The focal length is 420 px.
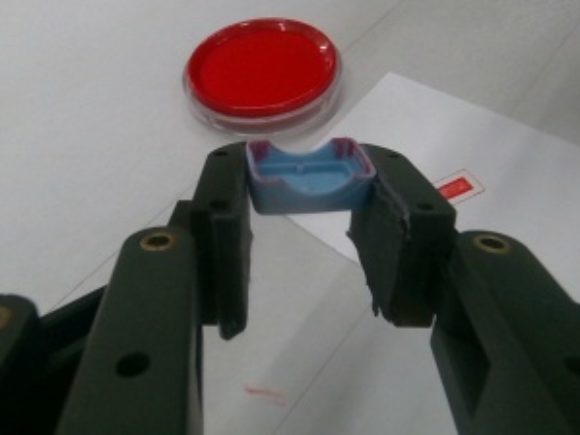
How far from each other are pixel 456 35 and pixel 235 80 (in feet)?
0.42

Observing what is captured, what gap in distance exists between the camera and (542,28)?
0.24m

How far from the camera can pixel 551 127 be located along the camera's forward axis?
0.636 feet

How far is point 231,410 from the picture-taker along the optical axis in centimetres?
13.3

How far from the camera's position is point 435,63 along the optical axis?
22.5 cm

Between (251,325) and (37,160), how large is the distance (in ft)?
0.46

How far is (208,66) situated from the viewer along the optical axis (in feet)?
0.70

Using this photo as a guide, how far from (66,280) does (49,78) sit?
0.464 feet

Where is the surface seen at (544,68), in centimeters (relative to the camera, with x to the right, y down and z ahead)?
(12.8, -7.5, 21.7)

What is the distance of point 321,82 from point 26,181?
5.82 inches

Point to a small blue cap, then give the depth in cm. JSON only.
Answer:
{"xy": [309, 177], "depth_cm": 8.1}

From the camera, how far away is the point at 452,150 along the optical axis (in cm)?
19.0

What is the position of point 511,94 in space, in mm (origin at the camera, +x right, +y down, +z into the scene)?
(107, -60, 208)

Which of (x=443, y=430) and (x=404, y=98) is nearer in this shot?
(x=443, y=430)

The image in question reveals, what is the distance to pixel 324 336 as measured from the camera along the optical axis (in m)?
0.14

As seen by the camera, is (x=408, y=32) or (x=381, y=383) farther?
(x=408, y=32)

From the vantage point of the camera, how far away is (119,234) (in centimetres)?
17.4

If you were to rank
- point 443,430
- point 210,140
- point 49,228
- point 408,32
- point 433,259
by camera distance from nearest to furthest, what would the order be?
point 433,259, point 443,430, point 49,228, point 210,140, point 408,32
